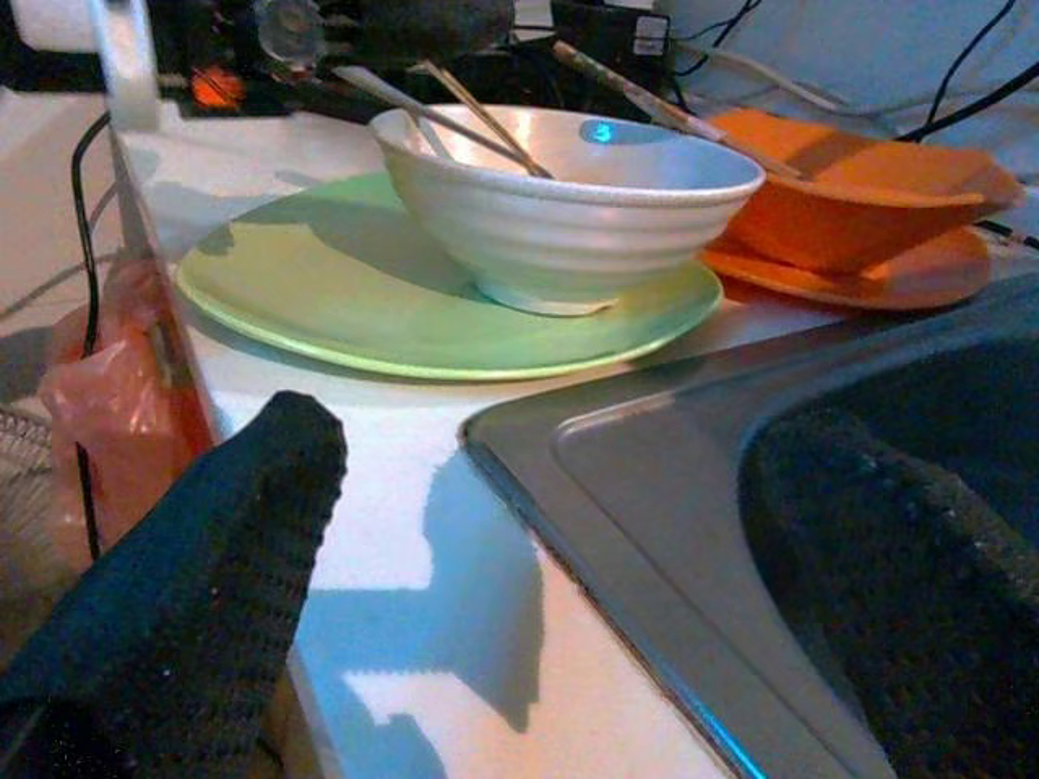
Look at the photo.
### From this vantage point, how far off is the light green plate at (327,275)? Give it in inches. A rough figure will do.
11 in

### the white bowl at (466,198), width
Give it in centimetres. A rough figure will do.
12 cm

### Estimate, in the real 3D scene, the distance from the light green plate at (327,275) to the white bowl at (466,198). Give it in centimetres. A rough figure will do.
10 cm

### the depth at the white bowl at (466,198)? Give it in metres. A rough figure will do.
0.21 m

